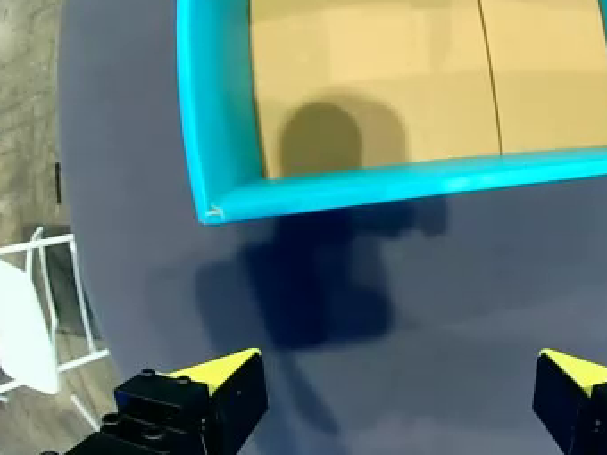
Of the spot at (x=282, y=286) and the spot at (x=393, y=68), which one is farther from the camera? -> The spot at (x=282, y=286)
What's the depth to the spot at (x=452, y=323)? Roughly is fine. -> Around 338 mm
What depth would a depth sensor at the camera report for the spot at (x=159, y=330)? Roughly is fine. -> Around 377 mm
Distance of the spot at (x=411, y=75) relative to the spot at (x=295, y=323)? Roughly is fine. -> Around 251 mm
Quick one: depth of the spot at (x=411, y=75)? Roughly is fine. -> Around 297 mm
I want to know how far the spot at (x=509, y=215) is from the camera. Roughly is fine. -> Around 311 mm
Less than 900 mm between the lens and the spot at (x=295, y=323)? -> Yes
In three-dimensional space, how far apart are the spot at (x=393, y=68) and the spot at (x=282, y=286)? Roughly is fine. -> Around 219 mm
